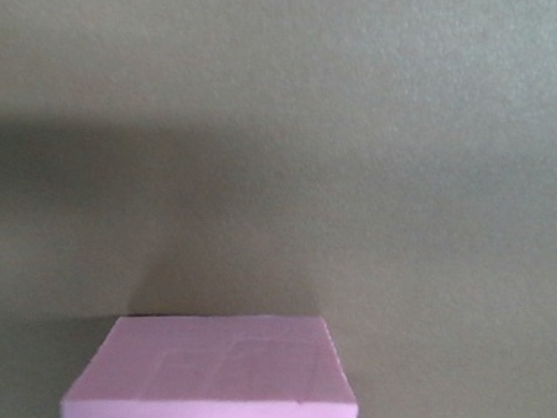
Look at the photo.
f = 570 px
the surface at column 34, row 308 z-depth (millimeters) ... 171
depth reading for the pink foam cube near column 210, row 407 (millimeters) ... 115
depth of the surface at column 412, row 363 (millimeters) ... 177
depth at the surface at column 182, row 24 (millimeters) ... 157
